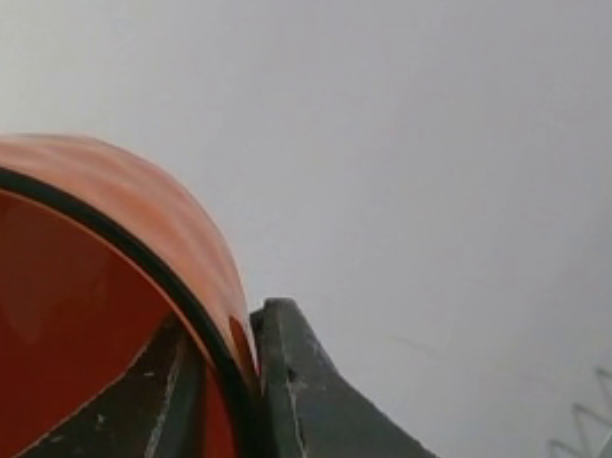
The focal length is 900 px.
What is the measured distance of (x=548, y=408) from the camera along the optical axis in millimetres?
744

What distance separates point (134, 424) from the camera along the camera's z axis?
3.59 inches

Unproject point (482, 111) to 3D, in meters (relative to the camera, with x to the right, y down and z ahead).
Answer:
(0.141, -0.095, 0.724)

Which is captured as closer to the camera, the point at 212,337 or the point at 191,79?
the point at 212,337

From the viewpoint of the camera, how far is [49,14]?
793 millimetres

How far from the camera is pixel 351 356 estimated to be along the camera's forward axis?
30.48 inches

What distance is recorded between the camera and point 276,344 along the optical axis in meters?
0.119

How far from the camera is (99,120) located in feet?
2.612

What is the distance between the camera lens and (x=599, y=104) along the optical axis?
2.312 ft

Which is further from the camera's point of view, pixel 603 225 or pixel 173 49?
pixel 173 49

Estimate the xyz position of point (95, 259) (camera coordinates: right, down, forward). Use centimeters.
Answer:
(-4.2, 0.6, 17.8)

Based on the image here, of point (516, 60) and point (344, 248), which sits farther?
point (344, 248)

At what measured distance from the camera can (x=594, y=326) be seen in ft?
2.389

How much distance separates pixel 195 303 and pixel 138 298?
0.203 ft

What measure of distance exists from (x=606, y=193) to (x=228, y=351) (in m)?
0.643

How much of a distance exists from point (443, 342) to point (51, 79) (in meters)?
0.416

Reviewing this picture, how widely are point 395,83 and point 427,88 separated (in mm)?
26

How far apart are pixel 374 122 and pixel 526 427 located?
27.9 cm

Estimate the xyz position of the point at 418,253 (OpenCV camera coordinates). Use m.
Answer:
(0.092, 0.019, 0.750)

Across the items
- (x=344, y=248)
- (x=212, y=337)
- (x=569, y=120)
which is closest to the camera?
(x=212, y=337)

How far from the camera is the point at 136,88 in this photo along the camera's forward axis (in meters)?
0.785

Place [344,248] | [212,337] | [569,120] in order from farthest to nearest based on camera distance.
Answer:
[344,248]
[569,120]
[212,337]
